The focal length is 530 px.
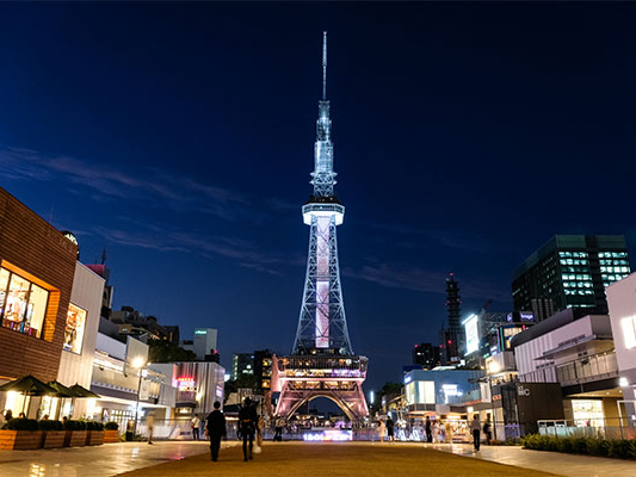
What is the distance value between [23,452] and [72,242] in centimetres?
1571

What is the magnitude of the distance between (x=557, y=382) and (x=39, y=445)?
4076 centimetres

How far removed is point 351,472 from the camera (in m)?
13.6

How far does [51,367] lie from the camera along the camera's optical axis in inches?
1209

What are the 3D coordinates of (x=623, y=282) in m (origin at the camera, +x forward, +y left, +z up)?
(35.01, -20.26, -2.89)

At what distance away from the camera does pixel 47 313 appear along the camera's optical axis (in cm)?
3102

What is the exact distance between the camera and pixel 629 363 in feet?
112

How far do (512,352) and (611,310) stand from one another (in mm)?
39135

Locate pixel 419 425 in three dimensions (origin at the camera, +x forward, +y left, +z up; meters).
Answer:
(70.05, -13.41, -24.68)

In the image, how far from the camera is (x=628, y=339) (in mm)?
34420

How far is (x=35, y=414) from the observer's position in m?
29.0

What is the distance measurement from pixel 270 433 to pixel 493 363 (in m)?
36.0

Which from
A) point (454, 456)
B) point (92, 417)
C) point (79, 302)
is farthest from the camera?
point (92, 417)

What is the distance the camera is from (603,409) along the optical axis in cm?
4591

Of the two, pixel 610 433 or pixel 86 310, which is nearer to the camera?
pixel 610 433

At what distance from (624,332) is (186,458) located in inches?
1159

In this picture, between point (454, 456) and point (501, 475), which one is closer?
point (501, 475)

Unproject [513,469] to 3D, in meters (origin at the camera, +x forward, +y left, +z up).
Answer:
(16.02, -5.93, -6.99)

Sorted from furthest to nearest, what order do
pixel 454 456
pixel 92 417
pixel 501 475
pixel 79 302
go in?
pixel 92 417 → pixel 79 302 → pixel 454 456 → pixel 501 475

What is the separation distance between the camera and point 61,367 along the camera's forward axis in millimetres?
32694

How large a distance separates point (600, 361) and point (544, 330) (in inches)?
685

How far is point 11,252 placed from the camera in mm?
26186

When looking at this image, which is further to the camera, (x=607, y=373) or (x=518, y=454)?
(x=607, y=373)
